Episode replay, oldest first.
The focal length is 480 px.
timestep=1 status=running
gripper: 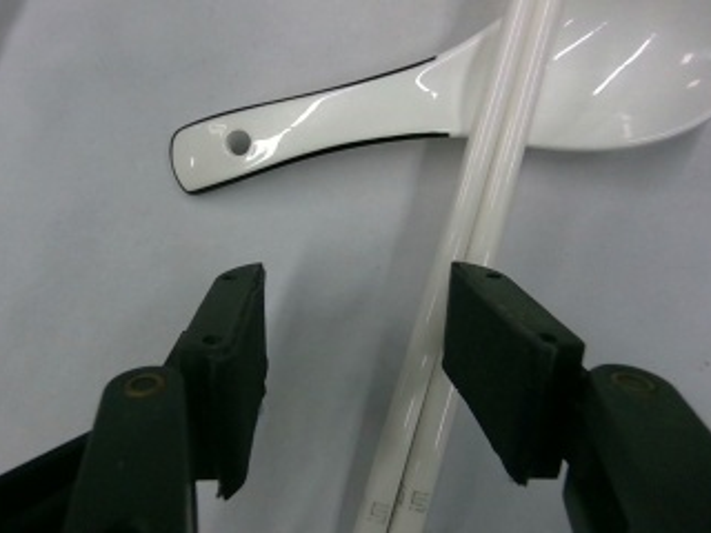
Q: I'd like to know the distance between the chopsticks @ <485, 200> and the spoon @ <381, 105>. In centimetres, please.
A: 3.6 centimeters
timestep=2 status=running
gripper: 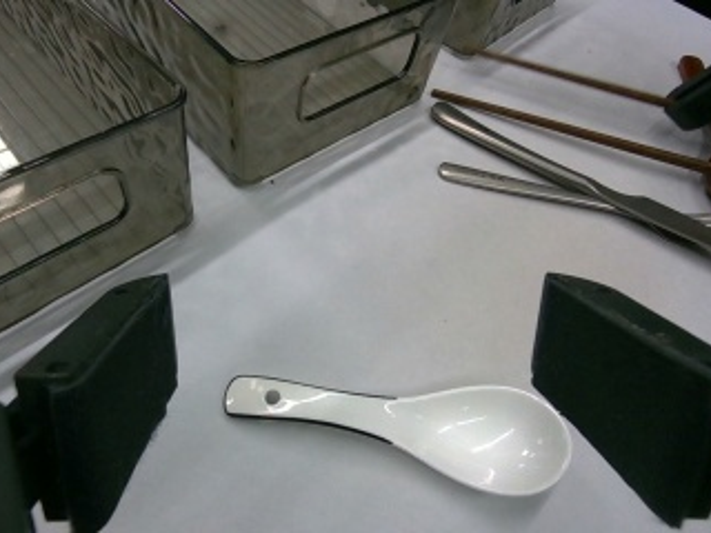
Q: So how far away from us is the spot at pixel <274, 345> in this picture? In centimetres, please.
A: 21.2 centimeters
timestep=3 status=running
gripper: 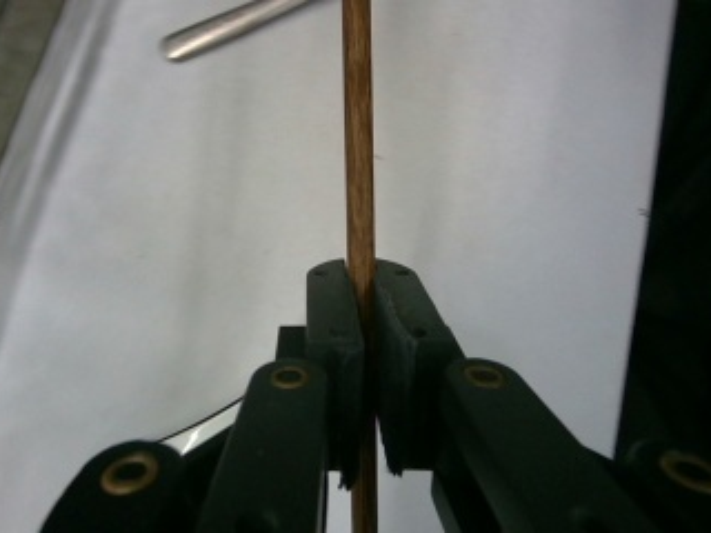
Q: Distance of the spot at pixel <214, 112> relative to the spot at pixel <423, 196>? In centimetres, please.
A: 9.5 centimeters
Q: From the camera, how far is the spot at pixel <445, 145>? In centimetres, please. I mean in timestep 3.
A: 20.2 centimeters
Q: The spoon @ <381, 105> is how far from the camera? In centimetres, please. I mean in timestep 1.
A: 11.4 centimeters
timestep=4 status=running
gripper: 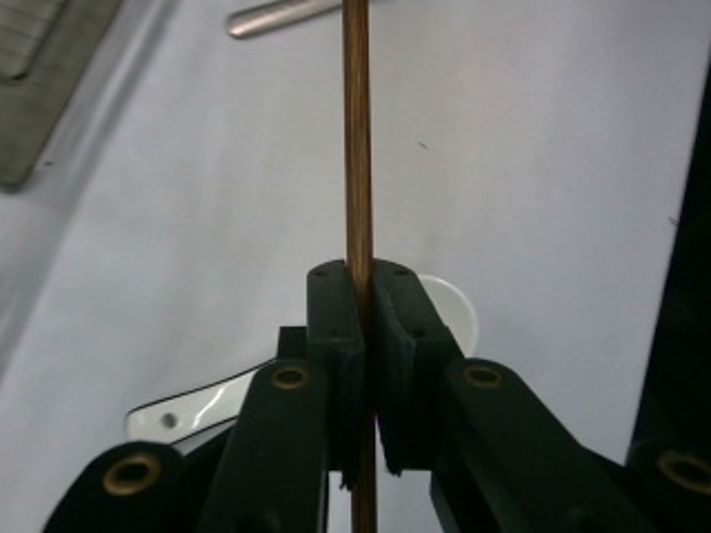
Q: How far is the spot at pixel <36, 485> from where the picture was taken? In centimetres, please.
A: 17.1 centimeters
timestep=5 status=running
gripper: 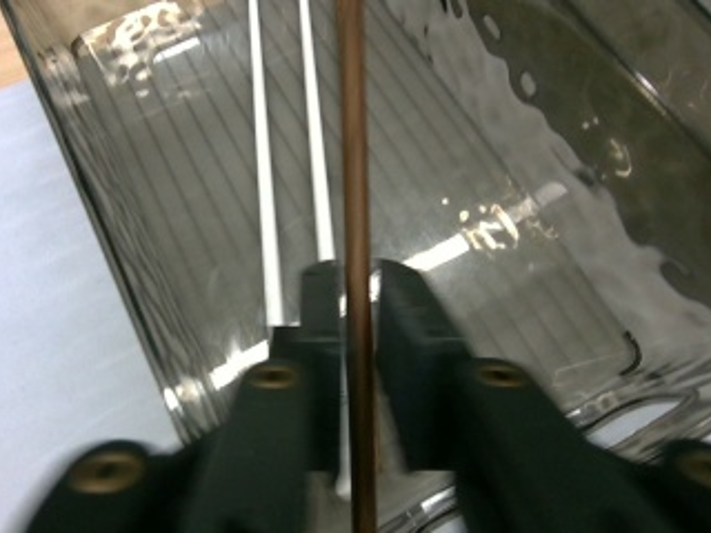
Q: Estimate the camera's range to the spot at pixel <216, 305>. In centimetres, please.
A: 18.5 centimeters
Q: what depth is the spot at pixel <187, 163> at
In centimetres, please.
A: 20.5 centimeters
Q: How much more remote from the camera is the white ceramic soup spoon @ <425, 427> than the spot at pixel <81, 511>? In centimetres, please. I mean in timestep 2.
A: 13.2 centimeters
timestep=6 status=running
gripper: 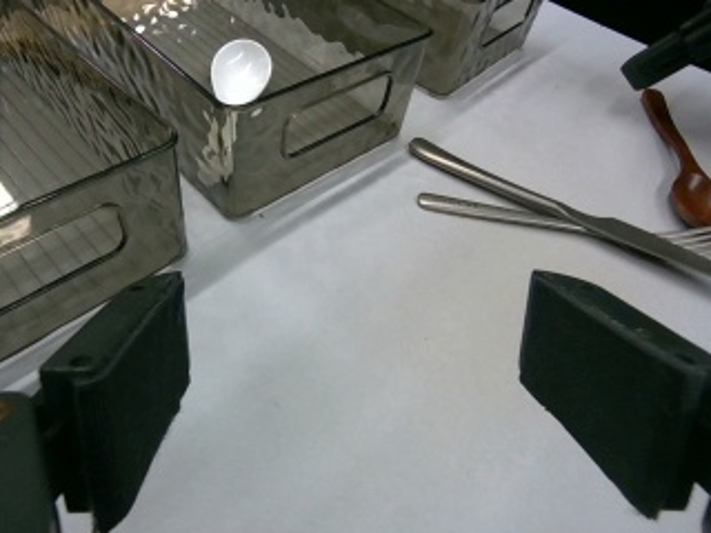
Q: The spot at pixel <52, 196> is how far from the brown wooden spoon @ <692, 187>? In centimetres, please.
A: 38.0 centimeters
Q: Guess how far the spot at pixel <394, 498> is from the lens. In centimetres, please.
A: 19.9 centimeters
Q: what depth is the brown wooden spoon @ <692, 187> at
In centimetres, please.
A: 34.1 centimeters
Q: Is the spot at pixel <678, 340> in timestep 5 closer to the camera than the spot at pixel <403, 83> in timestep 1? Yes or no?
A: no
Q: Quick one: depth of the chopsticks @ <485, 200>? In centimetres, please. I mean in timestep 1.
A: 12.5 centimeters
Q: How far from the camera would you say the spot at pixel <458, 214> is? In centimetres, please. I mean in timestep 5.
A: 20.6 centimeters
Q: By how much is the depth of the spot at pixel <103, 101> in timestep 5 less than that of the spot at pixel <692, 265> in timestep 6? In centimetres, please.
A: 8.7 centimeters
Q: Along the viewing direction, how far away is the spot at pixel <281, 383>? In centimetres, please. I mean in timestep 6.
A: 22.0 centimeters
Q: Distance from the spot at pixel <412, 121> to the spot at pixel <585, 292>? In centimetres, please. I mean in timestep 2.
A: 24.4 centimeters
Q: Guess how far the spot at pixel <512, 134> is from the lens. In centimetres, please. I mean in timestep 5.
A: 20.0 centimeters
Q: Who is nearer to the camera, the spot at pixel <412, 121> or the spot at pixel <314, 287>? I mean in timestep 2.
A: the spot at pixel <314, 287>
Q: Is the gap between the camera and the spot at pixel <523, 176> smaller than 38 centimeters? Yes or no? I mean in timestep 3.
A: yes
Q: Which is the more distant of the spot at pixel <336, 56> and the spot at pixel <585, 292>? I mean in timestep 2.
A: the spot at pixel <336, 56>
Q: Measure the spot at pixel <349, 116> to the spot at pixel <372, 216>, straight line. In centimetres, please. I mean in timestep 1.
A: 2.6 centimeters
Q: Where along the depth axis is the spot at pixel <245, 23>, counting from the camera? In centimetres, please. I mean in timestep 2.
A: 33.6 centimeters
